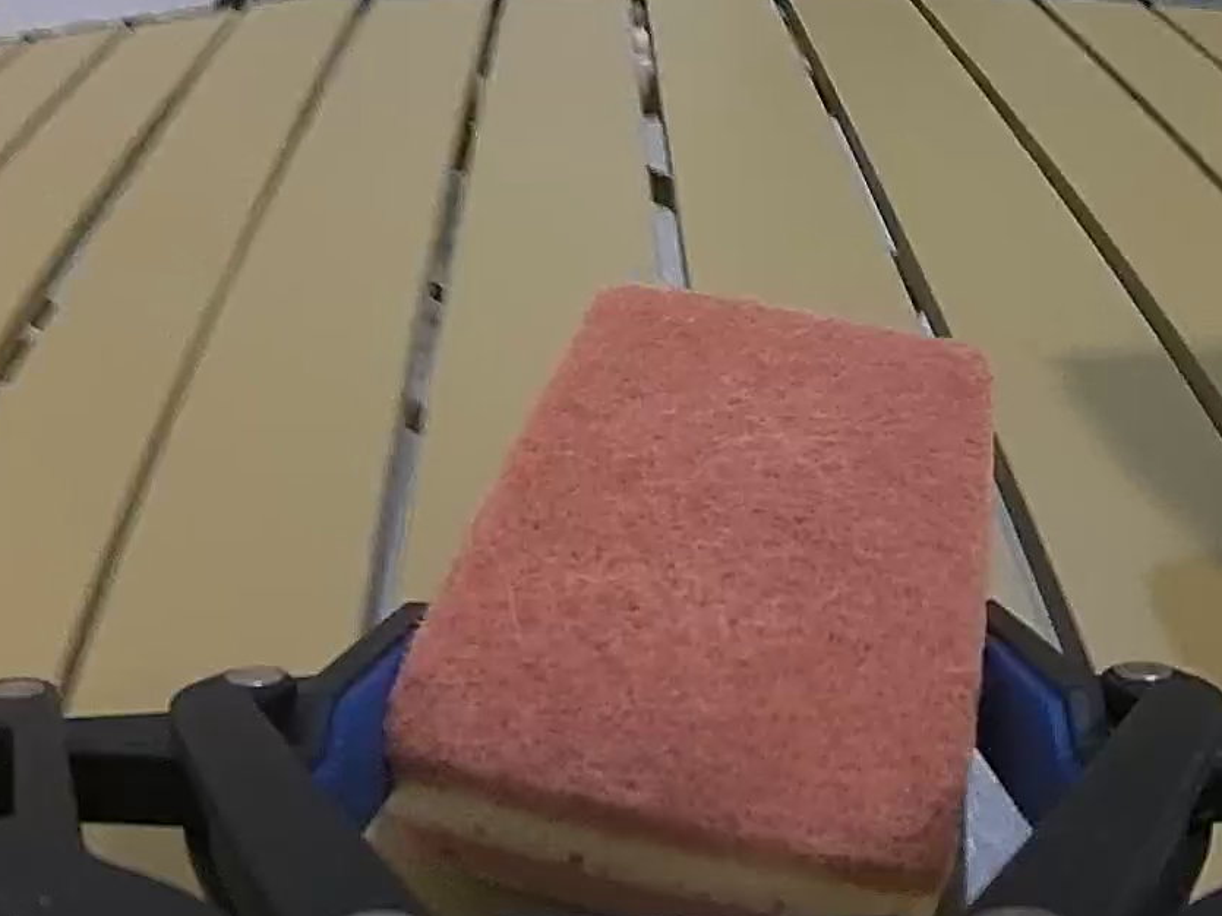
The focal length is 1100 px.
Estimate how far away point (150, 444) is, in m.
0.221
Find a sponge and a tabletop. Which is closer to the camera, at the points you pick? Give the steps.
Sponge: at (711, 550), depth: about 13.1 cm
Tabletop: at (126, 287), depth: about 27.0 cm
Depths: 13.1 < 27.0
Closer: sponge
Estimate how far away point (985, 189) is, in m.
0.314
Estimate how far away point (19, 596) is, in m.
0.182
